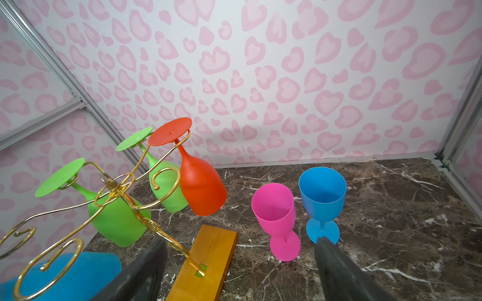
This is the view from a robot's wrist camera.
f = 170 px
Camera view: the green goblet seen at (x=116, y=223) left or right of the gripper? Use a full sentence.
To reach the green goblet seen at (x=116, y=223), the hand has to go left.
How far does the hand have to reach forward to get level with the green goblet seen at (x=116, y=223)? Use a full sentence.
Depth-wise, along the approach, the green goblet seen at (x=116, y=223) lies in front of the fingers by 166 millimetres.
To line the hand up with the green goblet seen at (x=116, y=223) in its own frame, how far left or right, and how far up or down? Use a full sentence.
The sideways and vertical offset from the gripper's axis to the green goblet seen at (x=116, y=223) is 228 millimetres to the left and 167 millimetres down.
